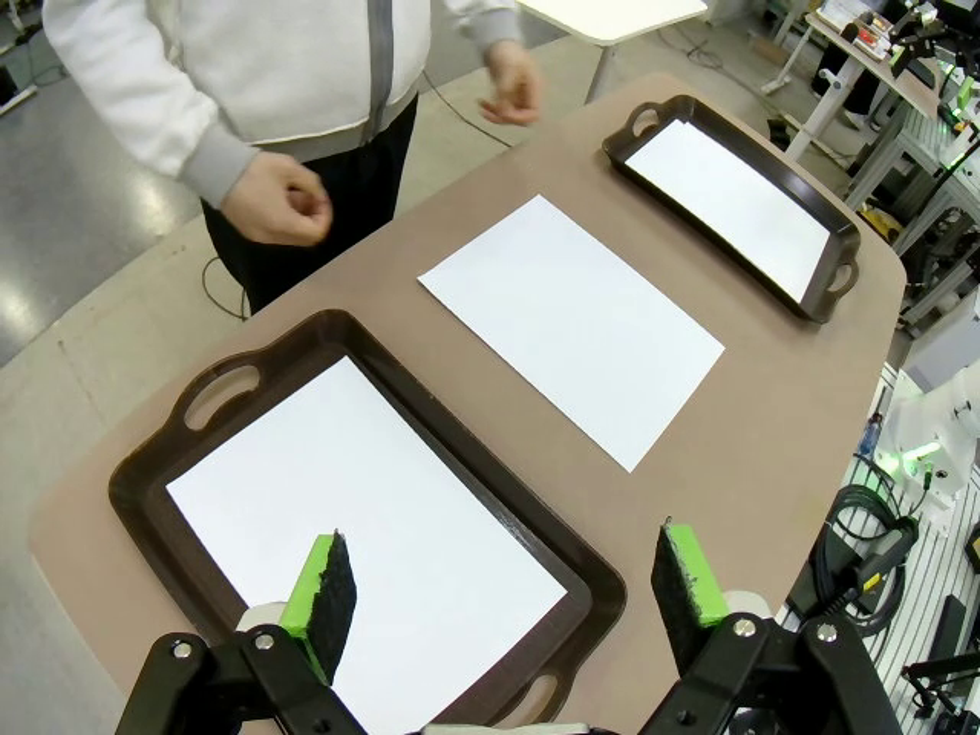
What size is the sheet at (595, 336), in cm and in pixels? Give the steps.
Real size: about 29.3 cm
Edges: (482, 234), (677, 411)
Size in pixels = sqrt((677 - 482)^2 + (411 - 234)^2) = 263 px
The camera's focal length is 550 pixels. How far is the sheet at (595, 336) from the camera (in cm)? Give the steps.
Distance = focal length * real size / size in pixels = 550 * 29.3 / 263 = 61.3 cm
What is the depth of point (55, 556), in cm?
38.3
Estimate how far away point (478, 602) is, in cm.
43.9
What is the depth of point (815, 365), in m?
0.628
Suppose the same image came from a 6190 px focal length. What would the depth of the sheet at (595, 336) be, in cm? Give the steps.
Distance = focal length * real size / size in pixels = 6190 * 29.3 / 263 = 689.6 cm
